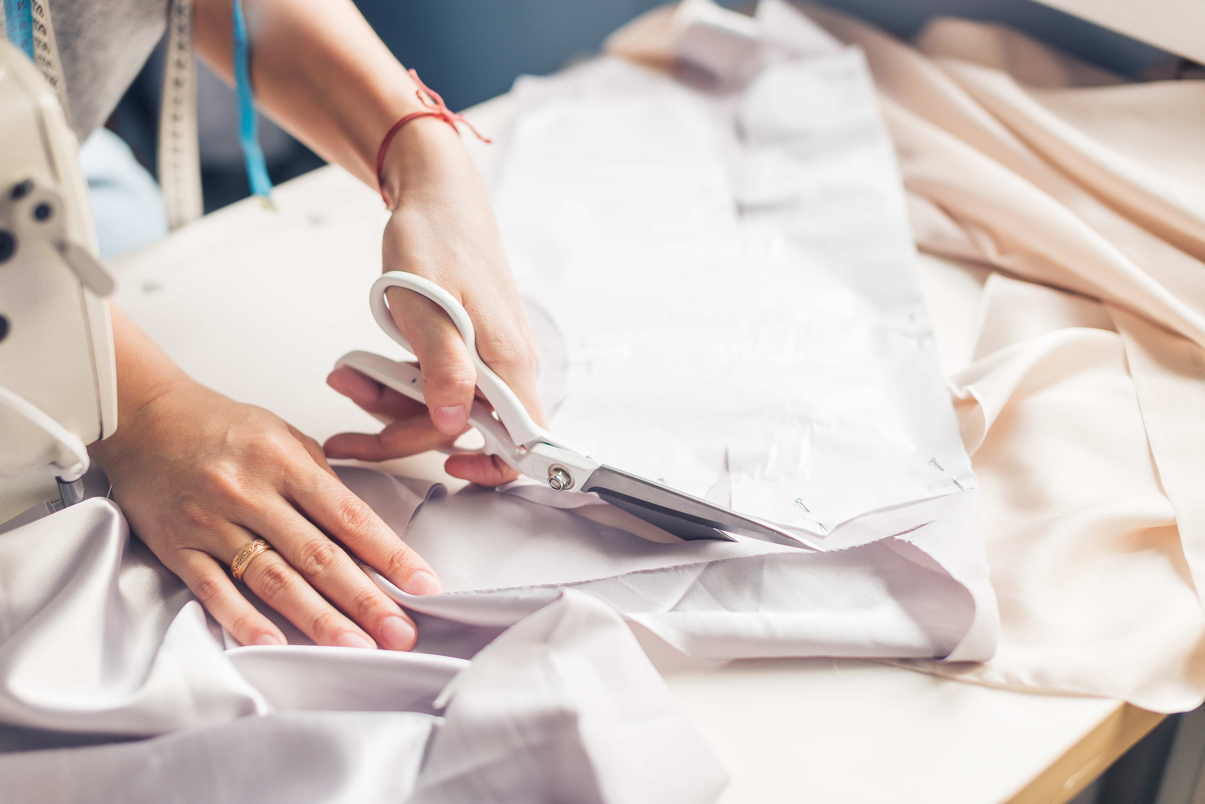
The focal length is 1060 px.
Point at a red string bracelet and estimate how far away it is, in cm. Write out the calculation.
Pixel: (415, 116)
Endpoints: (376, 175), (442, 99)
Apparent size = sqrt((442 - 376)**2 + (175 - 99)**2) = 101 px
Real size ~ 5.1 cm
Distance = focal length * real size / apparent size = 1060 * 5.1 / 101 = 53.5 cm
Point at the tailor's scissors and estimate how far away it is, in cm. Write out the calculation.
Pixel: (542, 445)
Endpoints: (369, 304), (817, 546)
Apparent size = sqrt((817 - 369)**2 + (546 - 304)**2) = 509 px
Real size ~ 21.9 cm
Distance = focal length * real size / apparent size = 1060 * 21.9 / 509 = 45.6 cm
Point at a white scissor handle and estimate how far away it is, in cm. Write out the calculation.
Pixel: (465, 329)
Endpoints: (386, 274), (549, 442)
Apparent size = sqrt((549 - 386)**2 + (442 - 274)**2) = 234 px
Real size ~ 10.2 cm
Distance = focal length * real size / apparent size = 1060 * 10.2 / 234 = 46.2 cm
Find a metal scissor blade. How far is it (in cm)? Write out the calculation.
Pixel: (680, 509)
Endpoints: (586, 480), (817, 547)
Apparent size = sqrt((817 - 586)**2 + (547 - 480)**2) = 241 px
Real size ~ 10.1 cm
Distance = focal length * real size / apparent size = 1060 * 10.1 / 241 = 44.4 cm
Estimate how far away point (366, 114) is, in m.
0.545
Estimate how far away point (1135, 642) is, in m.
0.409
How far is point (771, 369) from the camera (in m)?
0.553
